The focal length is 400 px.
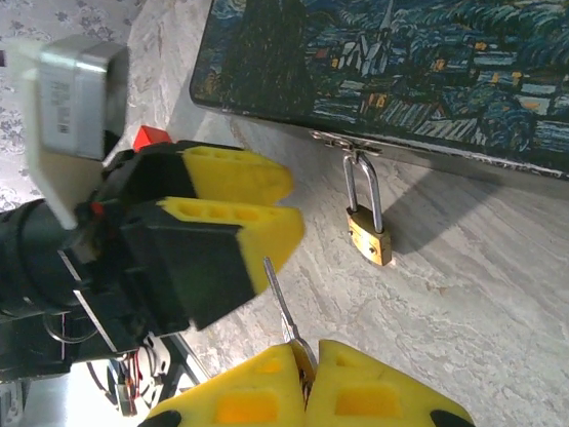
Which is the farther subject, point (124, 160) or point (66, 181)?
point (124, 160)

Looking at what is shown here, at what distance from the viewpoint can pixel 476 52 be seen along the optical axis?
4.69 inches

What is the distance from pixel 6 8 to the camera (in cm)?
51.9

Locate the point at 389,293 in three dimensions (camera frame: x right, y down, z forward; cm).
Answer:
(6.1, 4.6, 22.9)

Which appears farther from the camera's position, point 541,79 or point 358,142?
point 358,142

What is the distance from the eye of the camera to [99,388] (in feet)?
1.630

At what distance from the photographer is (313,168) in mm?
285

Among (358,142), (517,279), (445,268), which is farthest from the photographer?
(445,268)

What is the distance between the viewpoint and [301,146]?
0.969 ft

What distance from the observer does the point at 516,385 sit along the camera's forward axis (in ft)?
0.576

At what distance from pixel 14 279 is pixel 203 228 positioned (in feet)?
0.304

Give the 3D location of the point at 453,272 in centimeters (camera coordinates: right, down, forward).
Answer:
(8.7, 3.0, 20.3)

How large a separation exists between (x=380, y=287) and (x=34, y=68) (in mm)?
194

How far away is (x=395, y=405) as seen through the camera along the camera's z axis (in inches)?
2.62

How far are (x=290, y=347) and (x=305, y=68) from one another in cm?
12.8

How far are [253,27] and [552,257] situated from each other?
18.2 centimetres

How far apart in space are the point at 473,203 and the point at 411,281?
0.176ft

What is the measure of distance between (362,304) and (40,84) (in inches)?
7.60

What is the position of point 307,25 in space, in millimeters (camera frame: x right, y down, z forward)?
(10, -84, 179)

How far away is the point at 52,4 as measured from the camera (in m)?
0.544

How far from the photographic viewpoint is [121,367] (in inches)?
17.85

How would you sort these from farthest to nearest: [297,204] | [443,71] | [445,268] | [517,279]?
[297,204], [445,268], [517,279], [443,71]

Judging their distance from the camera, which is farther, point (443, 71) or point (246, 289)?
point (246, 289)
